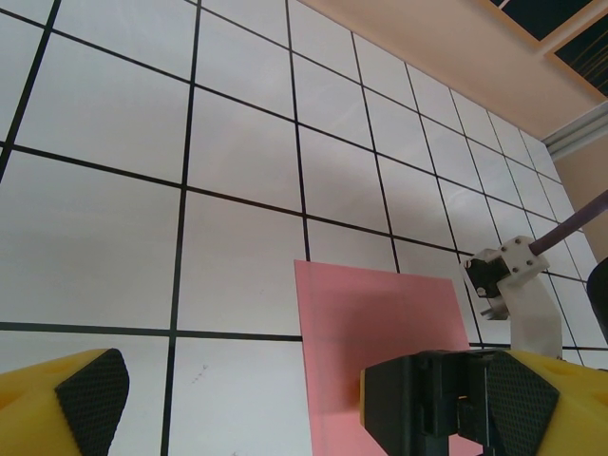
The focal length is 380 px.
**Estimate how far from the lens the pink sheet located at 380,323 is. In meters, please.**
0.307 meters

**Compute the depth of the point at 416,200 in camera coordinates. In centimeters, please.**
40.9 centimeters

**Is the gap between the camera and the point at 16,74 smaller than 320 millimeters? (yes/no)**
yes

